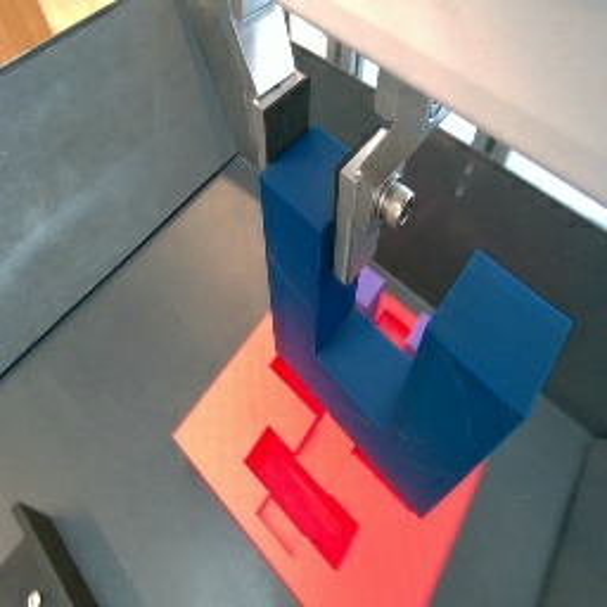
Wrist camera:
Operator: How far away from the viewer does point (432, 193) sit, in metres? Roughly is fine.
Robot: approx. 0.40 m
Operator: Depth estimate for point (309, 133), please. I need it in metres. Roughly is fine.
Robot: approx. 0.14 m
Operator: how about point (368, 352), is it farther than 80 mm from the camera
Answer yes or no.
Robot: yes
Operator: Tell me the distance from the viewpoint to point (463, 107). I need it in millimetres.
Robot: approx. 67 mm
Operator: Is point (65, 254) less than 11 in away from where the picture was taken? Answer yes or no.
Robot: no
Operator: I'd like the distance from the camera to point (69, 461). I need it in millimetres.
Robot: approx. 383 mm
